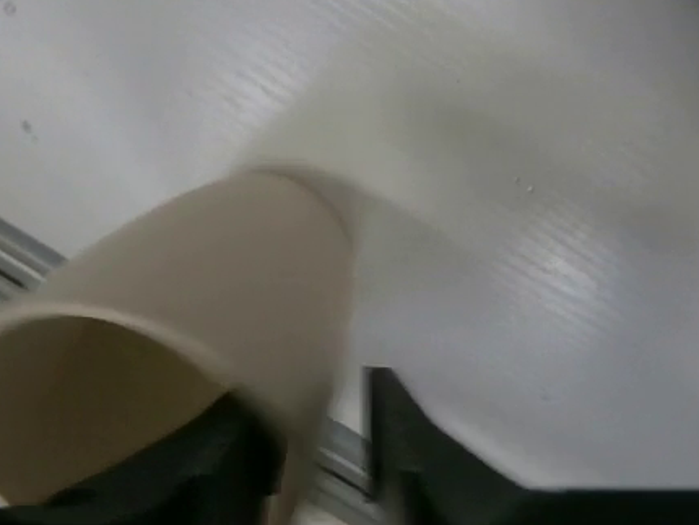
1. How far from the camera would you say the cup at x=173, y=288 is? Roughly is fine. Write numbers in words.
One hundred twenty-four millimetres
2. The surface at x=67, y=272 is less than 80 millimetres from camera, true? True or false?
False
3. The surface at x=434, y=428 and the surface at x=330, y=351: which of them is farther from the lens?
The surface at x=330, y=351
